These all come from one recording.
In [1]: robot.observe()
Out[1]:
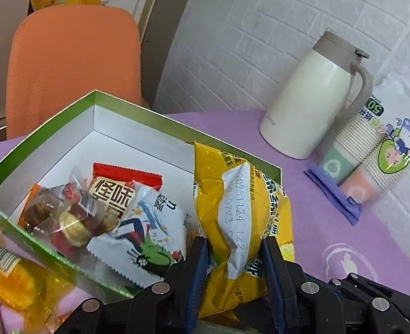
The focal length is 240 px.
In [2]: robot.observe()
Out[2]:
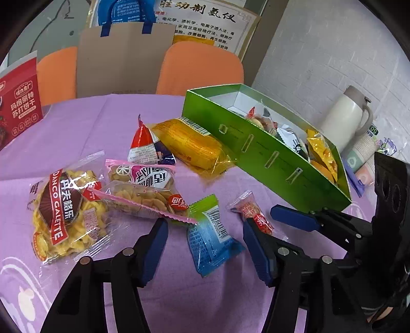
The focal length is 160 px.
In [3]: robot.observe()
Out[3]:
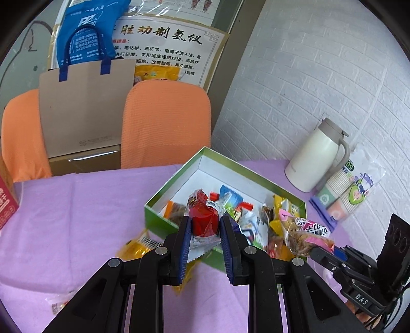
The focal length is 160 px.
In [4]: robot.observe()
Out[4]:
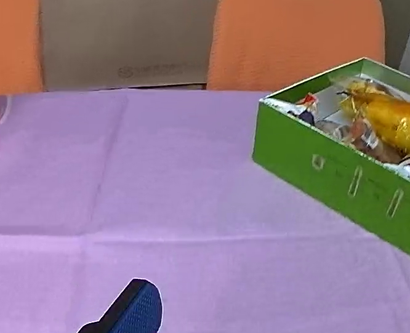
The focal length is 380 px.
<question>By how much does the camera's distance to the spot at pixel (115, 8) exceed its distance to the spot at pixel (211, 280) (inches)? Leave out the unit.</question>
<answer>18.9</answer>
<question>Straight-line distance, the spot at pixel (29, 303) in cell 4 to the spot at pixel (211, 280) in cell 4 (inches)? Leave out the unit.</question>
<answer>5.4</answer>
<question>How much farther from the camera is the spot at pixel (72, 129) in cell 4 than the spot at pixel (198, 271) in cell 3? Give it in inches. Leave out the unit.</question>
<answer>7.5</answer>
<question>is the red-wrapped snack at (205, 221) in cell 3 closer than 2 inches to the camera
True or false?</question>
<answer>False</answer>
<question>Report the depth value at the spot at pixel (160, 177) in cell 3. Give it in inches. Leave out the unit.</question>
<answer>13.5</answer>
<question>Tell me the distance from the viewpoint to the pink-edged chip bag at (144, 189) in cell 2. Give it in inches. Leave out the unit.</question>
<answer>4.5</answer>
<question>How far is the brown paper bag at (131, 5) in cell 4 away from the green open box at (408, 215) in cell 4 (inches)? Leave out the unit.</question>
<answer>27.2</answer>
